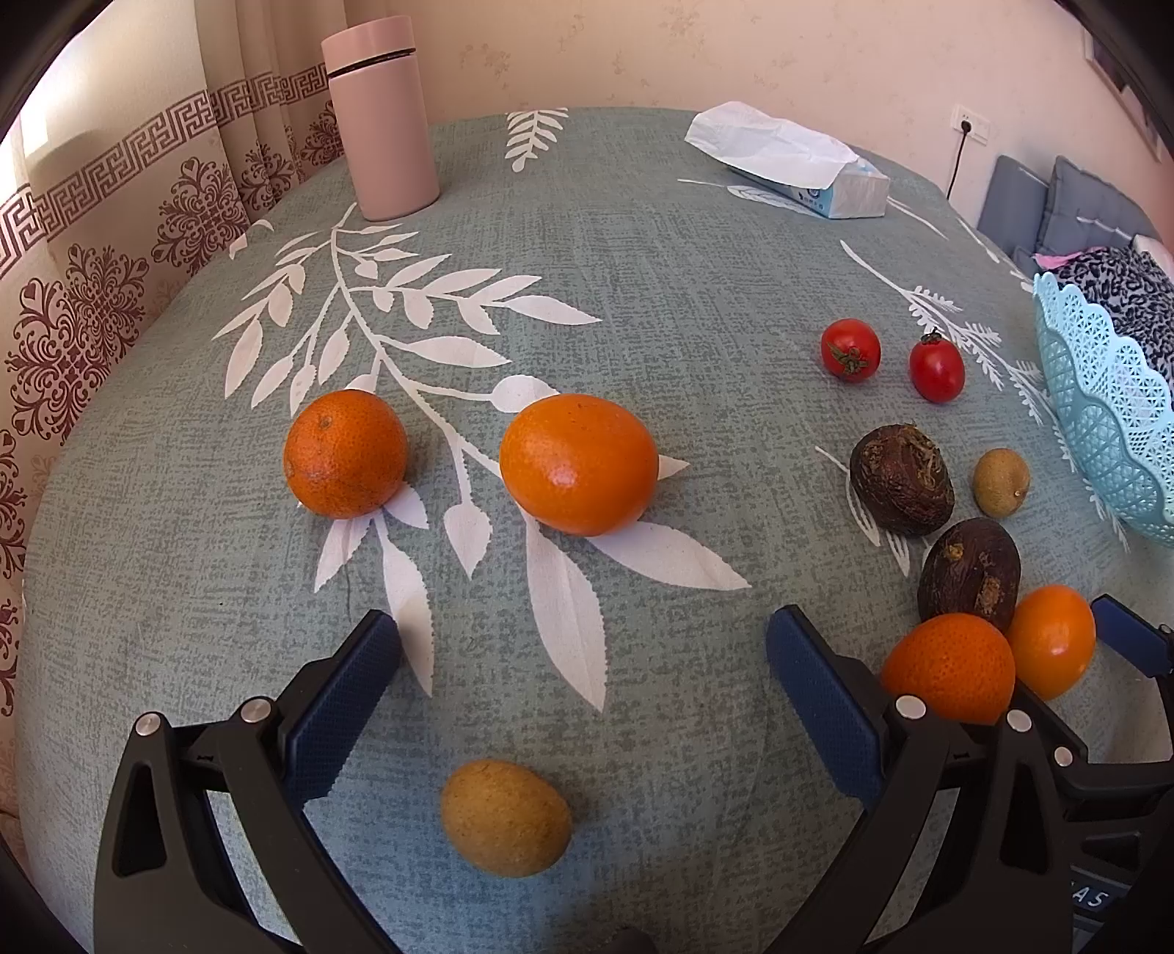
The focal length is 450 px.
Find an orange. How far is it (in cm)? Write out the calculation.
Location: (580, 461)
Opposite edges: (505, 433), (652, 494)
Span in pixels = √((652 - 505)² + (494 - 433)²) = 159 px
Actual span ≈ 4.0 cm
Distance = focal length × actual span / span in pixels = 450 × 4.0 / 159 = 11.3 cm
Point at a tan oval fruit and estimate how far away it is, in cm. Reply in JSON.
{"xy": [503, 816], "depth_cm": 6.5}
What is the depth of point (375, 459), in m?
0.118
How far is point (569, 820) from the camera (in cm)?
7.1
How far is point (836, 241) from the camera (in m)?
0.233
